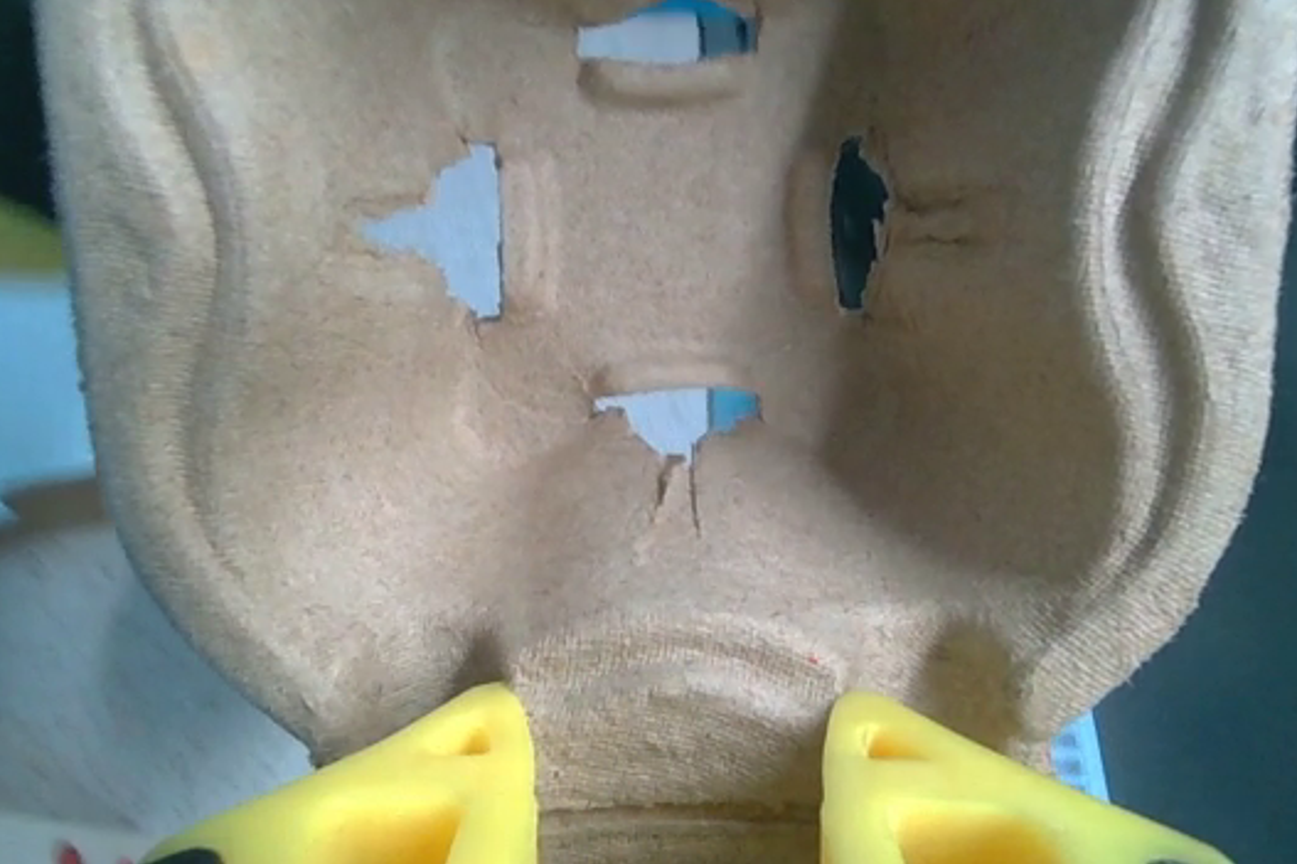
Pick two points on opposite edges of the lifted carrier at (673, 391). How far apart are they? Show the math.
True span ≈ 10.2 cm
Opposite edges: (87, 391), (1268, 391)
Span in pixels = 1268 − 87 = 1181 px
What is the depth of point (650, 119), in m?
0.121
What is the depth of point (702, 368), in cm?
12.4
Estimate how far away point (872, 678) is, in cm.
9.2
